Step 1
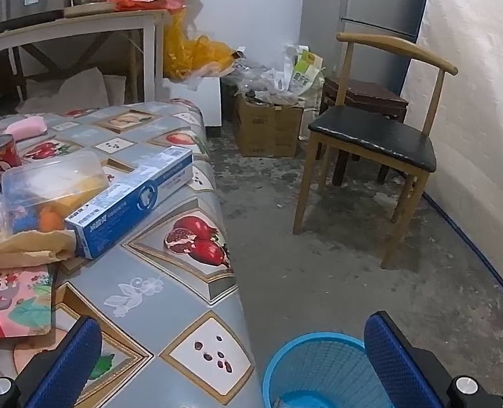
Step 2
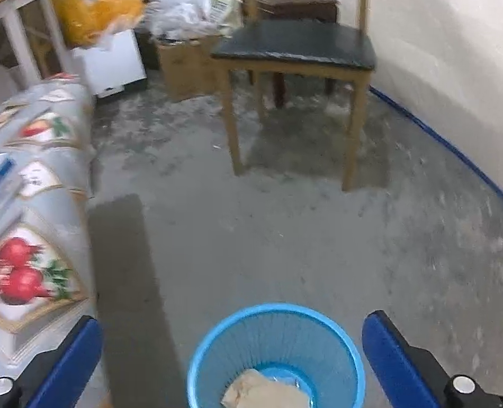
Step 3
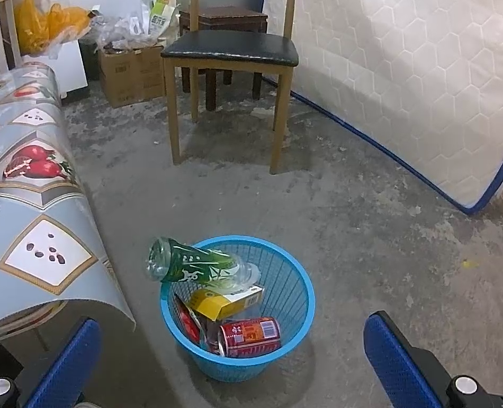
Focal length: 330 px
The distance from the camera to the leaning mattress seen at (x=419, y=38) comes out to one hundred two centimetres.
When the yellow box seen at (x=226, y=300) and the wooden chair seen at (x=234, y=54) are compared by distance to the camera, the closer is the yellow box.
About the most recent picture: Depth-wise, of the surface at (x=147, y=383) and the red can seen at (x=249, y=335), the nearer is the red can seen at (x=249, y=335).
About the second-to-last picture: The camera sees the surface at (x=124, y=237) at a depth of ninety centimetres.
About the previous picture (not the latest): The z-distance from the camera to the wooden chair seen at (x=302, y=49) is seventy-four centimetres.
